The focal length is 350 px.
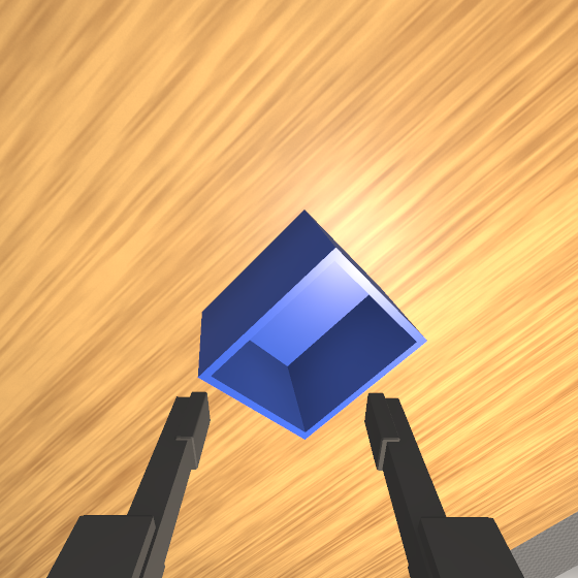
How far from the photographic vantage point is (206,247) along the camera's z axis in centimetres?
23.1

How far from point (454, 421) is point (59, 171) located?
1.319 feet

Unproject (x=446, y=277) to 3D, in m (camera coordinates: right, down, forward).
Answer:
(0.124, -0.009, 0.278)

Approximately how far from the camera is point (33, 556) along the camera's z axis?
0.346 meters

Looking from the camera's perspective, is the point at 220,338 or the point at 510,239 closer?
the point at 220,338

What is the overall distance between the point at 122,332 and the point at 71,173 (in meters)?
0.109

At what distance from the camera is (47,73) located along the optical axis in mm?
175

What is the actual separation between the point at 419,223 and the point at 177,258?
0.170m

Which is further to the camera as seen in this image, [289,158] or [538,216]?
[538,216]

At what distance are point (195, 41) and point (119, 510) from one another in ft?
1.280

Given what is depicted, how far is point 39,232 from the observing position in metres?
0.208

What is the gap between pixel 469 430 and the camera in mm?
380

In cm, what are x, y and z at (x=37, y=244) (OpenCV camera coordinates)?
(-15.1, -2.7, 21.1)

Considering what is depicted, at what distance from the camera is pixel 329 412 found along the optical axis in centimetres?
22.6

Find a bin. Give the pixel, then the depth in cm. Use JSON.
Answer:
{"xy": [307, 335], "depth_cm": 27.6}

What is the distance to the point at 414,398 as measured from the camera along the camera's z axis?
0.339 metres

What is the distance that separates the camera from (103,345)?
25.1 cm
